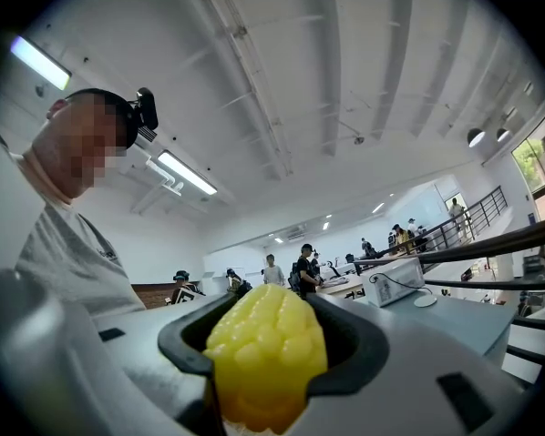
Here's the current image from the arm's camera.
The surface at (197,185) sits 199 centimeters from the camera.
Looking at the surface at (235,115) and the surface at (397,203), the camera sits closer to the surface at (235,115).
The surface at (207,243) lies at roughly 339 centimeters from the camera.
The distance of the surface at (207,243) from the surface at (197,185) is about 191 centimeters.
